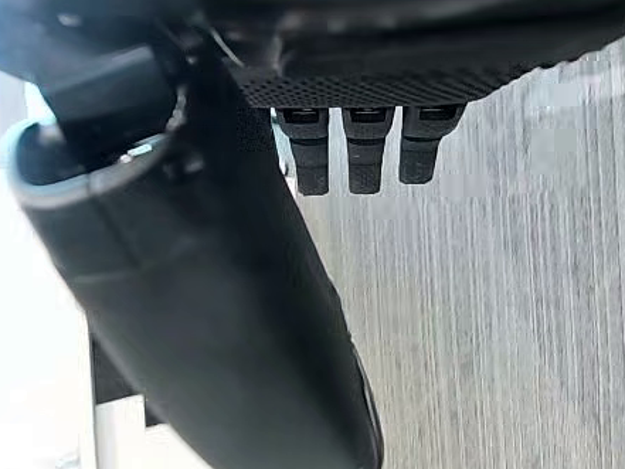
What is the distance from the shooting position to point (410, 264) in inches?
40.83

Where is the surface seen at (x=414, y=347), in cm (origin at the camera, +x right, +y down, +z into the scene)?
(25.0, 27.9, 104.1)

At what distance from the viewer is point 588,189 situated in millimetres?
640

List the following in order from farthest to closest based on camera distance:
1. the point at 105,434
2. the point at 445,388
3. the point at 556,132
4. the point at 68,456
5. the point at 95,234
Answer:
the point at 68,456 > the point at 105,434 > the point at 445,388 > the point at 556,132 > the point at 95,234

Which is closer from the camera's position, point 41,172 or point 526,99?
point 41,172

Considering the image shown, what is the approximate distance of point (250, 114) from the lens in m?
0.057

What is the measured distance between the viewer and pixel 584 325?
661 millimetres

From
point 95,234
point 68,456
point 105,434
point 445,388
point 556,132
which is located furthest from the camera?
point 68,456

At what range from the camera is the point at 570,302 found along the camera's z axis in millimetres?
679

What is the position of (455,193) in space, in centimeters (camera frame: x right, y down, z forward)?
(30.3, -8.7, 88.9)

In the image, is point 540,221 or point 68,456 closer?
point 540,221

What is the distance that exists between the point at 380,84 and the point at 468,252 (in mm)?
854

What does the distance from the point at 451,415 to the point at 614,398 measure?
381 millimetres

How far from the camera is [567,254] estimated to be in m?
0.678

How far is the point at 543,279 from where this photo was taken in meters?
0.719

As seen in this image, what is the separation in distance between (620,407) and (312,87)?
2.524 feet

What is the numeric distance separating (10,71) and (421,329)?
3.398 ft

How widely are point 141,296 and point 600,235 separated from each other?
0.740 metres

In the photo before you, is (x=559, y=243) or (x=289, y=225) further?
(x=559, y=243)

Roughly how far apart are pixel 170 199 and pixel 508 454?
0.962 m

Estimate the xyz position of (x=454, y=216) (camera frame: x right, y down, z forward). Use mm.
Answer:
(302, -39, 893)

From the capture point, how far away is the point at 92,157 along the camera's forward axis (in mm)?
55

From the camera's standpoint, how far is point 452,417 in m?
0.938
